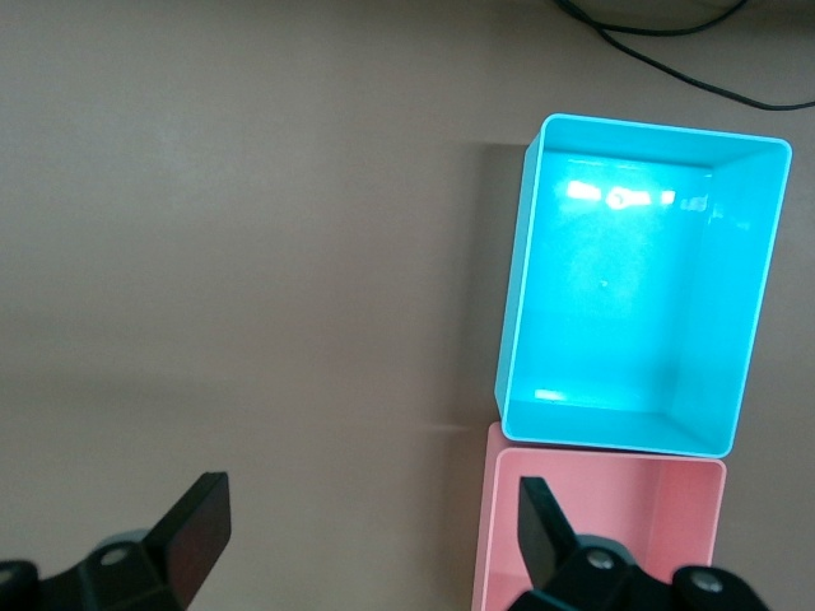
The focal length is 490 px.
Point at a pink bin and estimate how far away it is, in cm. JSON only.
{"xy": [655, 503], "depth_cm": 62.0}
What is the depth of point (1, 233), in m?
0.567
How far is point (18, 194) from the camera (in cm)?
56.1
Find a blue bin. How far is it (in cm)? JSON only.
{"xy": [650, 222], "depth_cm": 57.8}
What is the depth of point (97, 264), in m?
0.573
